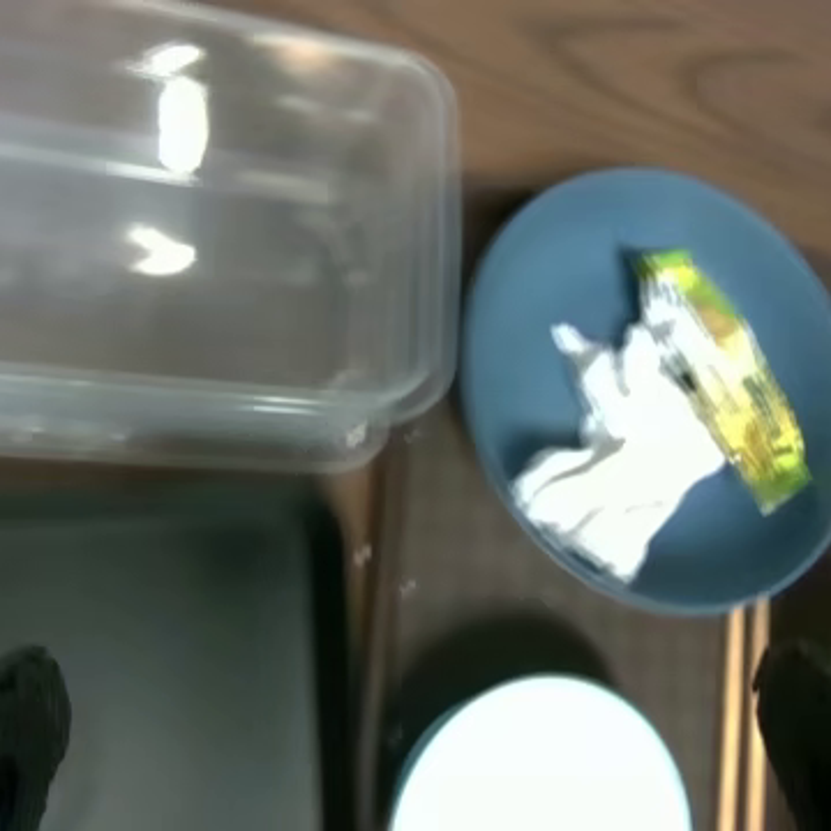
L/R offset from the jaws to the blue bowl located at <728, 552> (cm; use signs: + is left) ... -14.7
gripper approach distance the blue bowl located at <728, 552> (cm) ... 21.1
